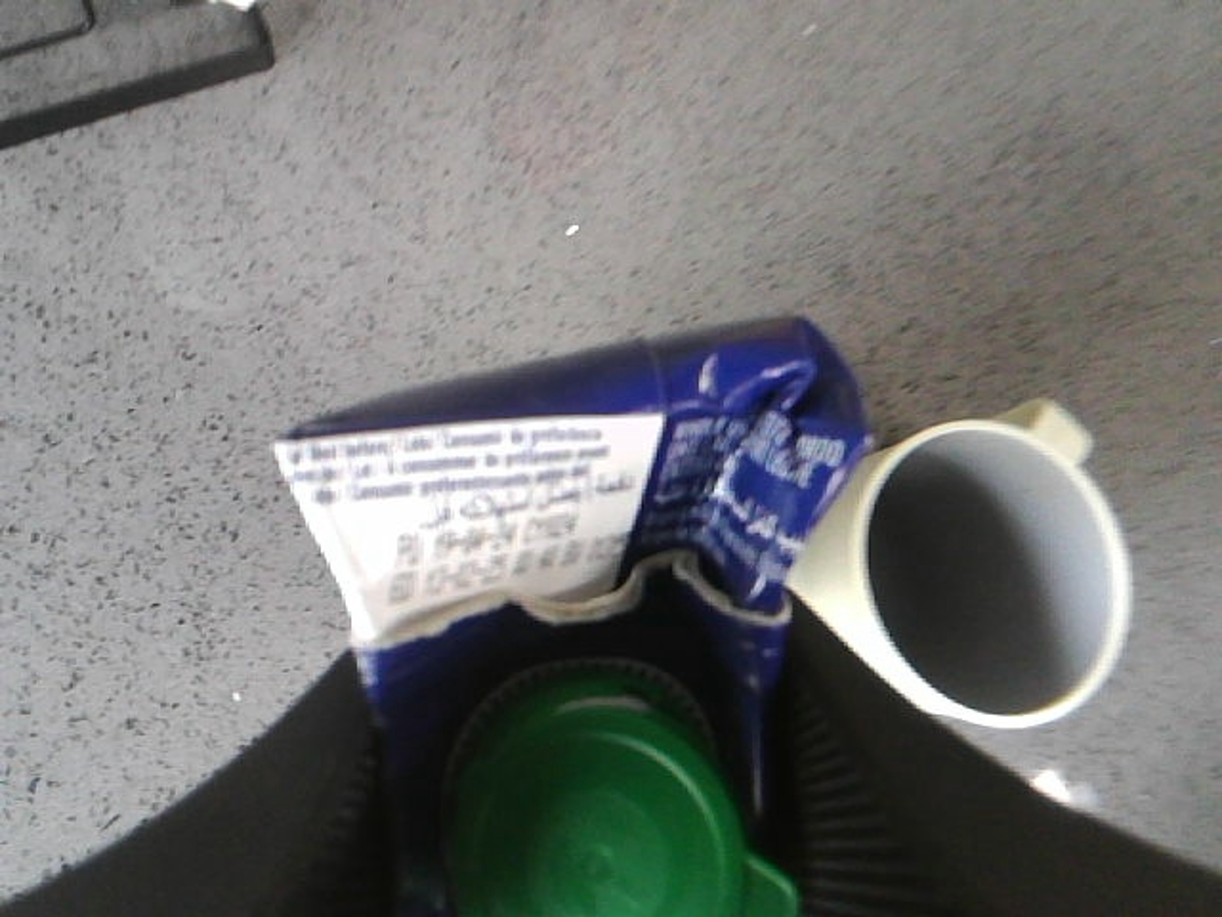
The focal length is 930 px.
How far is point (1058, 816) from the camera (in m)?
0.071
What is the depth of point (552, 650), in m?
0.094
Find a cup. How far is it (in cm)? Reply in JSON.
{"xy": [1024, 539], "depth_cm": 29.1}
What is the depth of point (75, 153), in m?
0.331
